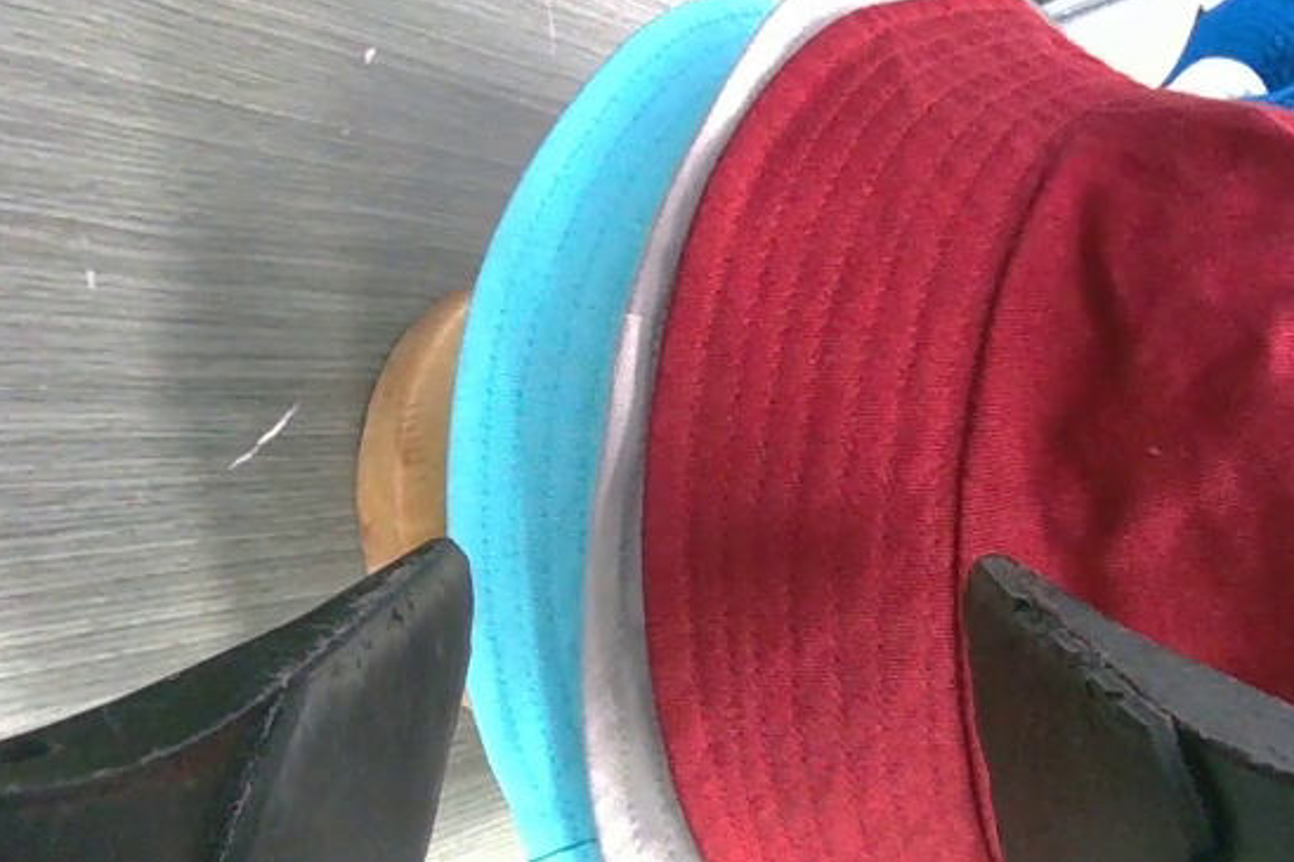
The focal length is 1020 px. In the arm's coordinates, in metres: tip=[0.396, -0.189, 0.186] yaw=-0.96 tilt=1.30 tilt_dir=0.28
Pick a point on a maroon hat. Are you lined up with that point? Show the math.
Maroon hat: at (1188, 357)
Going straight down, the gripper lands at: (193, 634)
Gap right in the picture ≈ 0.045 m
Gap up in the picture ≈ 0.032 m
Picture right, in the arm's axes = (cos(yaw), sin(yaw)) = (cos(-0.96), sin(-0.96)) = (0.574, -0.819)
Picture up, in the arm's axes = (-sin(yaw), cos(yaw)) = (0.819, 0.574)
Move = gap right × picture right + gap up × picture up = 0.045 × (0.574, -0.819) + 0.032 × (0.819, 0.574) = (0.052, -0.018) m
Target = tip + move = (0.396, -0.189) + (0.052, -0.018) = (0.448, -0.207) m
Distance to move = √(0.052² + (-0.018)²) = 0.055 m
Lined up (within 0.02 m)? 0.055 ≥ 0.02, so no
